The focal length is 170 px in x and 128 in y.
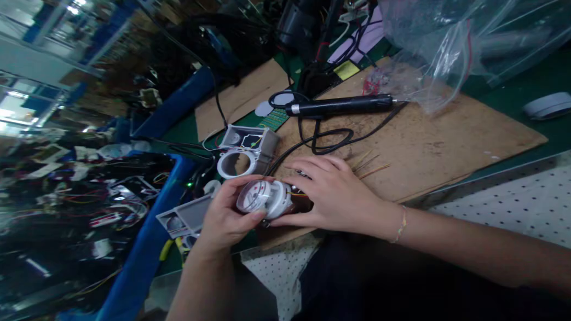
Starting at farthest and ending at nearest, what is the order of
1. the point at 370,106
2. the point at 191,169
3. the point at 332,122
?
the point at 191,169 → the point at 332,122 → the point at 370,106

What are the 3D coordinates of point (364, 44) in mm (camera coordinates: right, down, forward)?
(180, -352, 353)

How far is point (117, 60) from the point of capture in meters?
4.971

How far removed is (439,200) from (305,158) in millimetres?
314

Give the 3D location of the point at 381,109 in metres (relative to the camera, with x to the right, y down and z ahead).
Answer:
(0.167, -0.118, 0.266)

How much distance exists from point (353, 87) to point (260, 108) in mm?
265

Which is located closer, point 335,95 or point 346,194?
point 346,194

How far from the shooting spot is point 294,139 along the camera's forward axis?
36.6cm

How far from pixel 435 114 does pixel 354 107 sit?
12.4 centimetres

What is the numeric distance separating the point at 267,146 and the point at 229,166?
103mm

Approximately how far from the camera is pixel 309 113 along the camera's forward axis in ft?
1.099

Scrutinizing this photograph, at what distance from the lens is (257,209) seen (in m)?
0.234

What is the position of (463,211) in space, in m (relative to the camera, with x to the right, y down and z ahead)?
(0.332, 0.128, 0.261)

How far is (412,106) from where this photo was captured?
0.238 meters

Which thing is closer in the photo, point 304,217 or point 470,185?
point 304,217

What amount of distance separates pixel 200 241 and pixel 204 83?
2.224 ft

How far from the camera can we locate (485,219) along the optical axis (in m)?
0.239

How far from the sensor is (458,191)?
275 millimetres

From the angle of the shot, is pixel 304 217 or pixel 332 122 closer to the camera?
pixel 304 217

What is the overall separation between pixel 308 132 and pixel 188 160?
15.12 inches

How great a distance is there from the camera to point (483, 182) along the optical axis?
0.800 ft

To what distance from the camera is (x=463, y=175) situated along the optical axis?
17.9 cm

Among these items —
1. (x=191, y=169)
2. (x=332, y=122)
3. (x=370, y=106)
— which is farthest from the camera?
(x=191, y=169)
